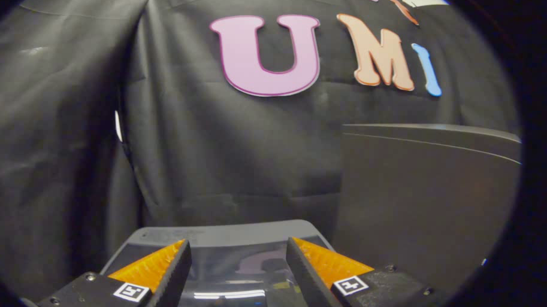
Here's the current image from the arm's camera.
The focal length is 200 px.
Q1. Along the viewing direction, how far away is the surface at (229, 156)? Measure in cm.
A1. 36.2 cm

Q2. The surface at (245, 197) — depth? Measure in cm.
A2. 38.4 cm

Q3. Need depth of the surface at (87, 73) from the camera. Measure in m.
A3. 0.206 m

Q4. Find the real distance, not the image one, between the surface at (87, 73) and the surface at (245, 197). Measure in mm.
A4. 434 mm

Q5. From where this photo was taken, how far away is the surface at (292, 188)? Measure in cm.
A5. 39.5 cm

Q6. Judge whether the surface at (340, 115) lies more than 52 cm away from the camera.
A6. no

